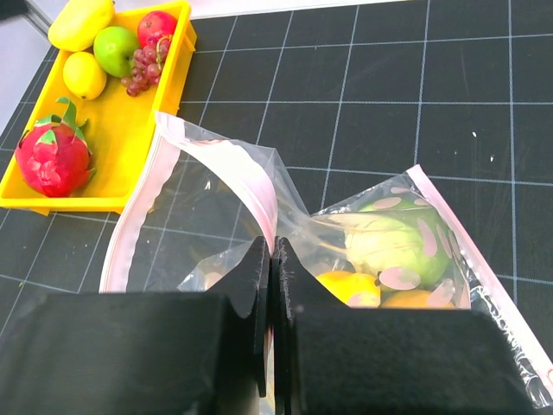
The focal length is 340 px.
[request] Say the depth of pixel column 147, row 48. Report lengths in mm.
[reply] About 529 mm from the camera.
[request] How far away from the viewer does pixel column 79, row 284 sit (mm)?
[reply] Pixel column 79, row 284 sits about 471 mm away.
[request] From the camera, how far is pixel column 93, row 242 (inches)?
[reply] That's 19 in.
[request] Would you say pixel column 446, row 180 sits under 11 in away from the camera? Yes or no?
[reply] no
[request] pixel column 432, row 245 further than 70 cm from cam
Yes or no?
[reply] no
